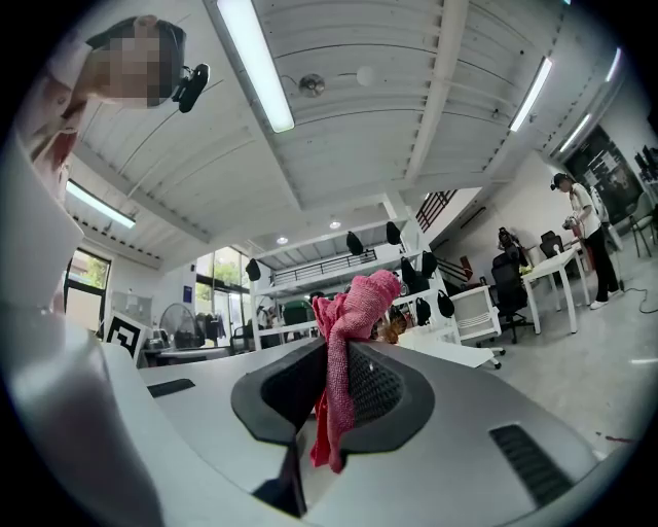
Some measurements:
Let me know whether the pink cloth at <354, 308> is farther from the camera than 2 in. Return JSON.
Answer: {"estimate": true}
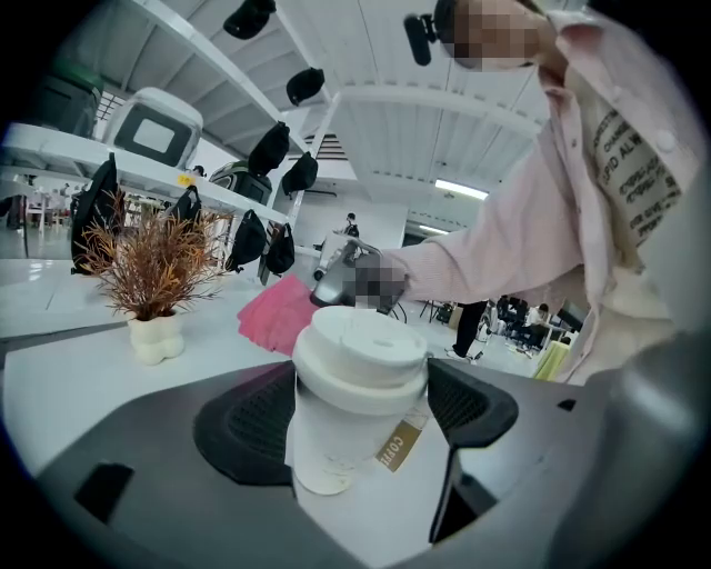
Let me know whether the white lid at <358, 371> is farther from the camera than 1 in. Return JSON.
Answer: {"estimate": true}
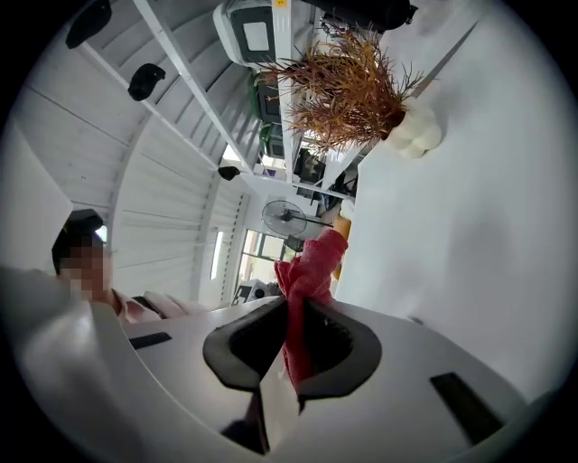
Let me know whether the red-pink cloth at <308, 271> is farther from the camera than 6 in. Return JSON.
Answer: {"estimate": false}
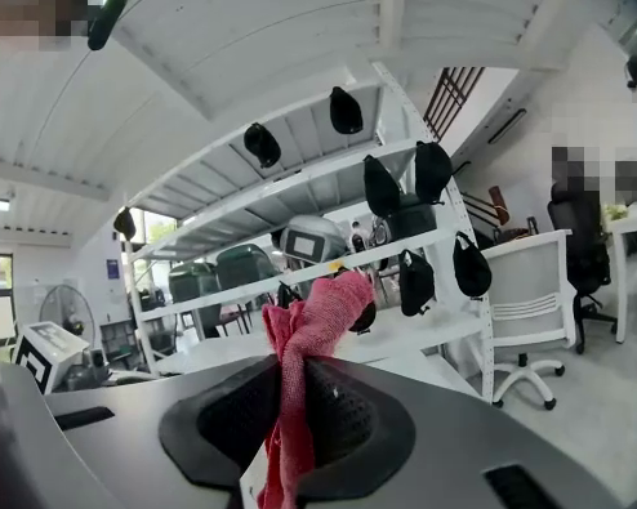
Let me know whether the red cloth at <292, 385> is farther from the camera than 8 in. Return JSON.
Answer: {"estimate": false}
